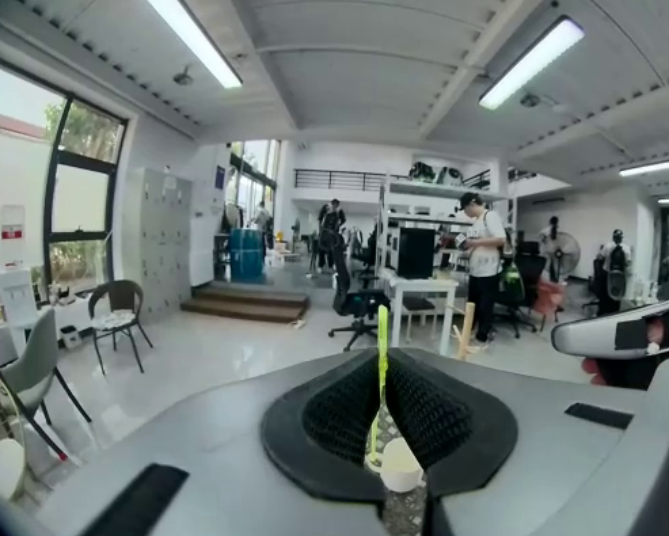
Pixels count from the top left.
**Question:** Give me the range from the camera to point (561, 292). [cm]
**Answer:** About 175.2 centimeters.

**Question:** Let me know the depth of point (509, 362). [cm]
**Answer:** About 139.6 centimeters.

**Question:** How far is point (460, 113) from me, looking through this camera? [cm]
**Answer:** About 182.1 centimeters.

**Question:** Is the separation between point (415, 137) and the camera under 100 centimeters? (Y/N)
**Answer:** N.

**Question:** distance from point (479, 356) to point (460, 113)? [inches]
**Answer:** About 112.8 inches.

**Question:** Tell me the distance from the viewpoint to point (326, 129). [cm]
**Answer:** About 259.6 centimeters.

